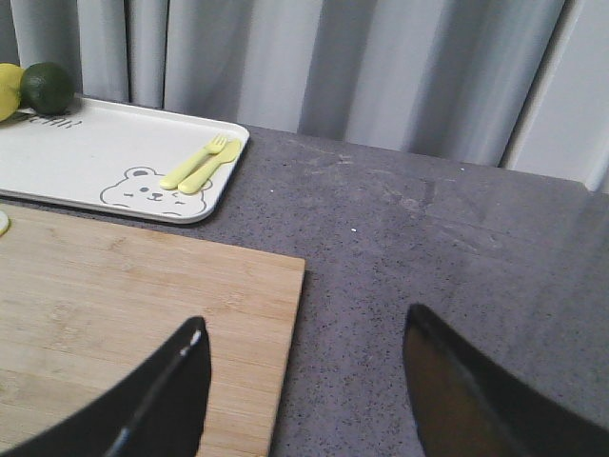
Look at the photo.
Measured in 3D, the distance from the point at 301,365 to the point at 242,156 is 357 millimeters.
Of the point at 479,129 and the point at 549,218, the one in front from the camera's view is the point at 549,218.
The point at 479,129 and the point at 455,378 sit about 703 millimeters from each other.
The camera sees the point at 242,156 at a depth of 648 millimeters.
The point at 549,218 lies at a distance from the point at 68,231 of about 570 millimeters.
